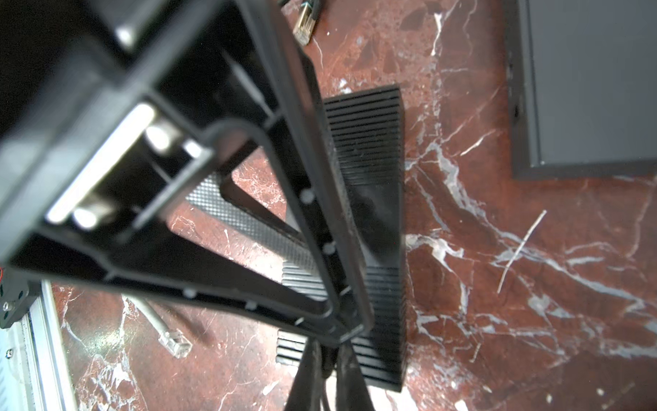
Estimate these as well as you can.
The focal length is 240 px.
Question: Between point (570,118) and point (222,348), which is nearer the lens?
A: point (570,118)
B: point (222,348)
Answer: A

Question: What's the straight distance from point (604,43) over to point (570,118)?
A: 1.2 in
B: 2.7 in
C: 5.7 in
D: 12.3 in
Answer: A

Question: Find the depth of point (604,43).
A: 2.6 in
B: 4.0 in
Answer: B

Question: Between point (201,382) and point (607,178), which is at greater depth?
A: point (201,382)
B: point (607,178)
Answer: A

